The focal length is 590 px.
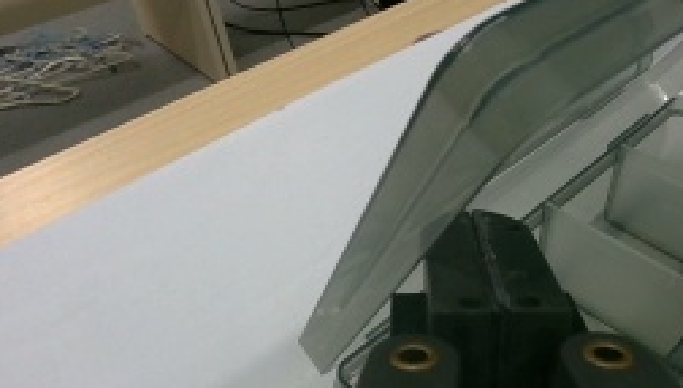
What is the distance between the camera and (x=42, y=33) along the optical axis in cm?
219.1

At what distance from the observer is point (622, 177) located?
227mm

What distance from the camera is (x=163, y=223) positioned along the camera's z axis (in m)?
0.292

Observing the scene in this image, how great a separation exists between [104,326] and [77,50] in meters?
2.025

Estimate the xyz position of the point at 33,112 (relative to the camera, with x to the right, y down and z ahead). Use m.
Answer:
(-0.863, -0.228, 1.808)

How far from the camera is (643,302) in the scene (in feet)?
0.611

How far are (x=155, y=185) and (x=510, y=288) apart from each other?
0.869 feet

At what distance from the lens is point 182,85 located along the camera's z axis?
181.8 cm

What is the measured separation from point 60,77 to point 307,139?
6.052ft

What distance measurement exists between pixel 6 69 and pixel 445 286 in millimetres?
2247

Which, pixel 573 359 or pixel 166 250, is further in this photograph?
pixel 166 250

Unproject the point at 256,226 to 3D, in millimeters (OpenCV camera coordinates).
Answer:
(-39, 15, 282)

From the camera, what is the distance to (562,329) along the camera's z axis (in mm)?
73

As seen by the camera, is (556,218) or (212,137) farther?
(212,137)

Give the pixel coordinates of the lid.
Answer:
[554, 99]

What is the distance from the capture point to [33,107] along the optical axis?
1.836m

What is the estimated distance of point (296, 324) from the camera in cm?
23.3

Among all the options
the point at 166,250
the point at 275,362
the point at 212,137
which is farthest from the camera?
the point at 212,137
